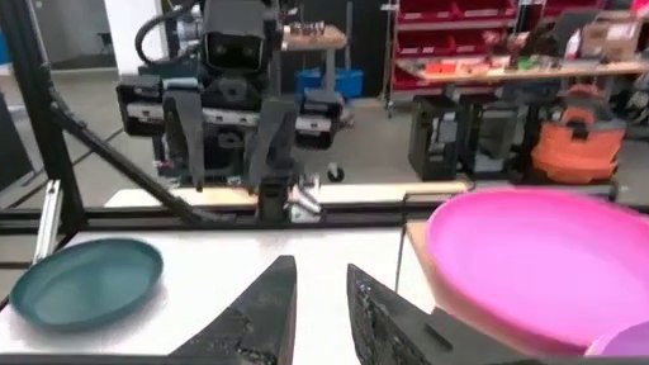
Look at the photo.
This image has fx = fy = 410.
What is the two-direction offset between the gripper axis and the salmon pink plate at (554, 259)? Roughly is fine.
Shift 9 inches right and 4 inches down.
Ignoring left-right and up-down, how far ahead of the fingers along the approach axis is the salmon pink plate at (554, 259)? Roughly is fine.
8 inches.
